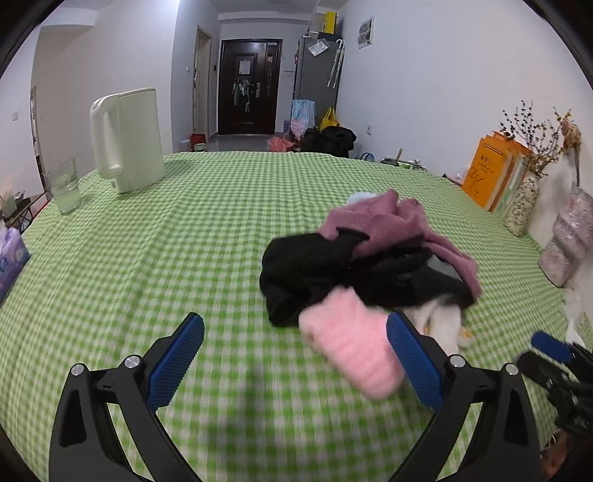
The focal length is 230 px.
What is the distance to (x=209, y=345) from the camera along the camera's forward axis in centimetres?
16.4

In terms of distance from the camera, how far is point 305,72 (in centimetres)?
221.2

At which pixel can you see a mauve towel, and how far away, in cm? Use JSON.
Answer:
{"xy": [386, 226], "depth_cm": 19.3}

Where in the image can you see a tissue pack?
[11, 260]

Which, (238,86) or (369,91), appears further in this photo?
(238,86)

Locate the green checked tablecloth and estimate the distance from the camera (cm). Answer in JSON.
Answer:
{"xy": [185, 230], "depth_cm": 27.9}

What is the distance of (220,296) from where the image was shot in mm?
204

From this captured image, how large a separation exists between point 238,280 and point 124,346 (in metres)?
0.13

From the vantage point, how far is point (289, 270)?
0.542 ft

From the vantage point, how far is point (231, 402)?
0.13 metres

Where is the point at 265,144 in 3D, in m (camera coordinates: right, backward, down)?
(-0.470, -3.506, -1.771)

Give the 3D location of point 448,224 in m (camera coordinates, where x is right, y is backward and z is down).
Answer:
(0.303, -0.371, -0.050)

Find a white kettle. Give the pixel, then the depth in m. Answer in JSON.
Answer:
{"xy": [126, 141], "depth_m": 0.305}

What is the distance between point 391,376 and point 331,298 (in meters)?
0.07

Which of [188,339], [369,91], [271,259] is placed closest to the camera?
[188,339]

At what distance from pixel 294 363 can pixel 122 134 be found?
0.46 metres

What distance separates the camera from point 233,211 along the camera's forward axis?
324 mm

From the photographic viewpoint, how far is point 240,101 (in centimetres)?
366.2

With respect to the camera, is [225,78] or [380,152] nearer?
[380,152]

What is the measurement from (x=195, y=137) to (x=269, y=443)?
3260 millimetres

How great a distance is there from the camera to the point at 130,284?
0.642ft
